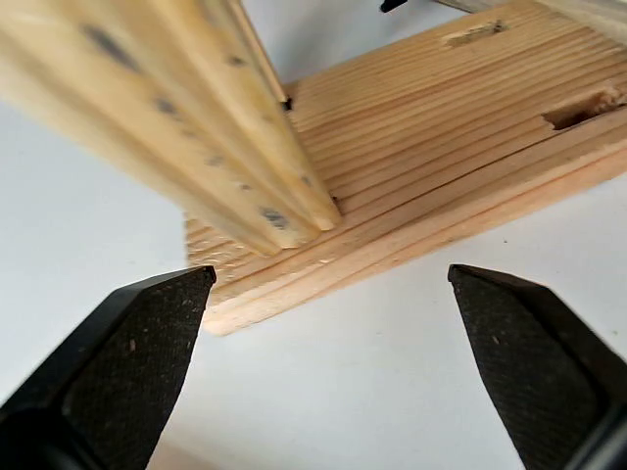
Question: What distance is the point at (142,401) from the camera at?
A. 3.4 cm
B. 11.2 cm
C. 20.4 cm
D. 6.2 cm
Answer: D

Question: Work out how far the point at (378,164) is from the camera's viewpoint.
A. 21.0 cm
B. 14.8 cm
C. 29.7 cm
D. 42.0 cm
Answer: B

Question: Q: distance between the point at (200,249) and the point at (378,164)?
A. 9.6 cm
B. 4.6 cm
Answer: A

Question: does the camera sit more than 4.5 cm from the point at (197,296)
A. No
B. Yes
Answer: B

